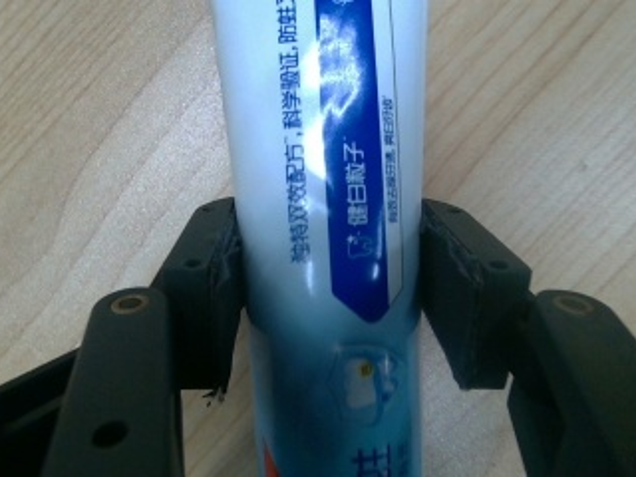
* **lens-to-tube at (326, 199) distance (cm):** 7.5
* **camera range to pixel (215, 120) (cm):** 10.7
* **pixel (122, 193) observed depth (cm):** 10.8
